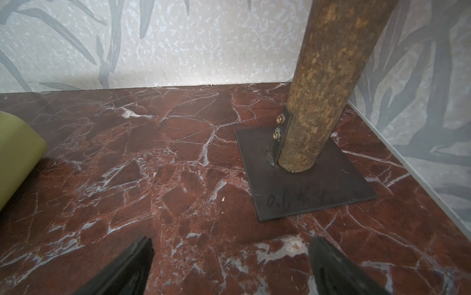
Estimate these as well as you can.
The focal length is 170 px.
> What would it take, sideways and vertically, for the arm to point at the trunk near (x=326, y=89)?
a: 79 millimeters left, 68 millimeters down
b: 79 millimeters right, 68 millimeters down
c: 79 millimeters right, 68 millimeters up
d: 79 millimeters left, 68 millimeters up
c: 79 millimeters right, 68 millimeters up
